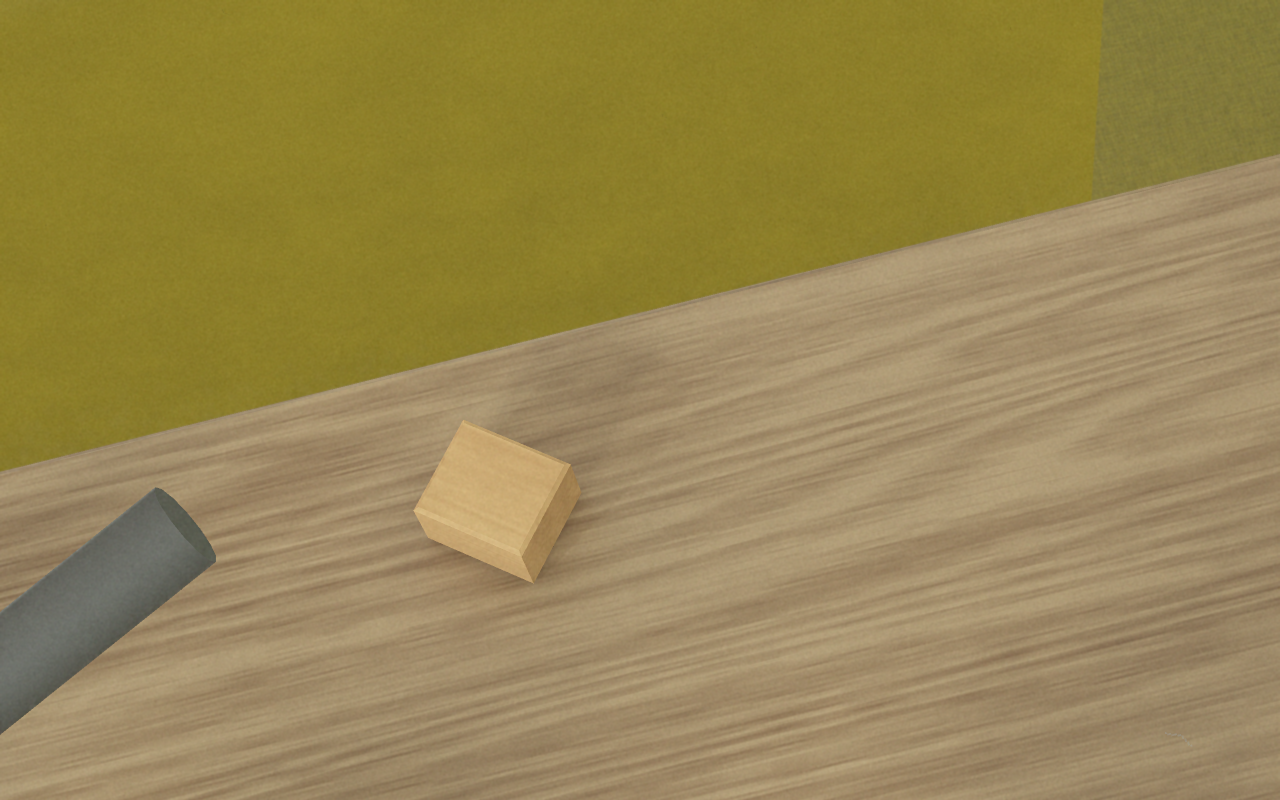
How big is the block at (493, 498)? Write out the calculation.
Physical size ~ 3.4 cm
Edges: (434, 473), (562, 528)
Size in the image = sqrt((562 - 434)**2 + (528 - 473)**2) = 139 px
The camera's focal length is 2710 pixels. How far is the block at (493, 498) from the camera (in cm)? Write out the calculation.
Depth = focal length * physical size / size in the image = 2710 * 3.4 / 139 = 66.3 cm
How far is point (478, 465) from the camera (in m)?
0.67
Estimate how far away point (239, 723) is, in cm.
66.9
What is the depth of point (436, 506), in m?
0.66
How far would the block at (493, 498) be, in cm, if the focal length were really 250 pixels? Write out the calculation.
Depth = focal length * physical size / size in the image = 250 * 3.4 / 139 = 6.1 cm
